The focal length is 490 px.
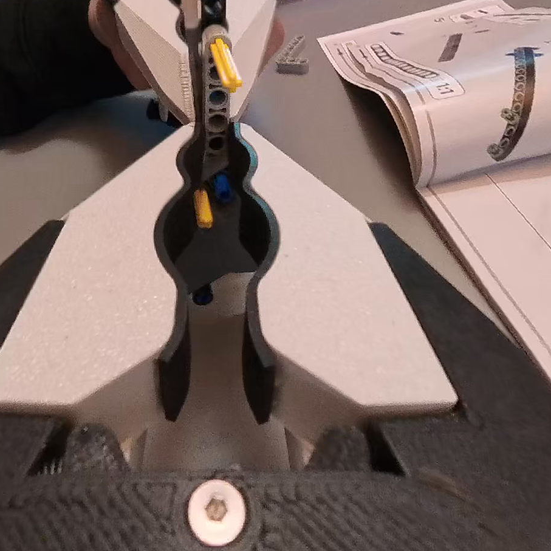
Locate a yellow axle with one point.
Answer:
(226, 63)

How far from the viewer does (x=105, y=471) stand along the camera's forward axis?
0.197ft

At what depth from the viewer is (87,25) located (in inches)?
10.73

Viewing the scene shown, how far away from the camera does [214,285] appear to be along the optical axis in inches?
8.79

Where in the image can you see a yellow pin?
(203, 207)

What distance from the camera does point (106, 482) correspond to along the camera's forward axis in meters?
0.06

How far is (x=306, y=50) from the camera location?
340 mm

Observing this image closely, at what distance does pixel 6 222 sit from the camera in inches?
10.63

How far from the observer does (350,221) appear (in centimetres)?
9.8
